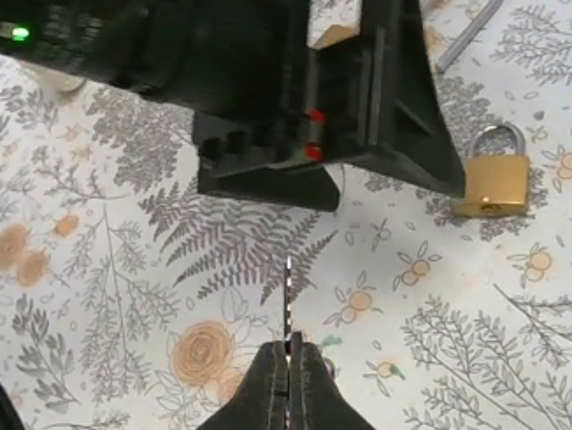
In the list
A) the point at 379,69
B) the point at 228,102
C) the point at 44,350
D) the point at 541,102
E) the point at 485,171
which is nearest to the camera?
the point at 379,69

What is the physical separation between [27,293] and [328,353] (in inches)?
9.56

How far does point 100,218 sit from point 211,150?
20.5 cm

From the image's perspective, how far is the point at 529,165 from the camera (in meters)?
0.36

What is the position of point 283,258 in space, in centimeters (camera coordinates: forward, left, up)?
(40.6, 0.1, -2.6)

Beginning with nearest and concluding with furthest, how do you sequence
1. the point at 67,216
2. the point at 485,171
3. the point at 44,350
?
the point at 485,171, the point at 44,350, the point at 67,216

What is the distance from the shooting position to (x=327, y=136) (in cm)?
27.7

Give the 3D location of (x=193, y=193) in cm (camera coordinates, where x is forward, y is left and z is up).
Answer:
(46.8, 6.2, 1.4)

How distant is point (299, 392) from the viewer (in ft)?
0.36

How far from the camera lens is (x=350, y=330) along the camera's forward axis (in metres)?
0.36

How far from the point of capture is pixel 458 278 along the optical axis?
13.81 inches

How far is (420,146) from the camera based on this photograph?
293 mm

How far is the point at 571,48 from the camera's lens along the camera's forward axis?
39.8 cm

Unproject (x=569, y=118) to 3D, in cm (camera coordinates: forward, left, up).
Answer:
(37.3, -15.3, 5.2)

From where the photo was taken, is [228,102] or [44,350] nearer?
[228,102]

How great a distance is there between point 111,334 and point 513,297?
24.5 cm

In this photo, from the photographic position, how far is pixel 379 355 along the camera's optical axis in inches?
13.64

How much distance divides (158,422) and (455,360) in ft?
0.56

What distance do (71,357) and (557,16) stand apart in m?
0.36

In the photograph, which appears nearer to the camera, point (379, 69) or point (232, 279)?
point (379, 69)

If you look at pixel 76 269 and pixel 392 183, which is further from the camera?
pixel 76 269

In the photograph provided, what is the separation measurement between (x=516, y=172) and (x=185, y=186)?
22.3 cm

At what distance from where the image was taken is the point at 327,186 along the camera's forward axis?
38.7 cm
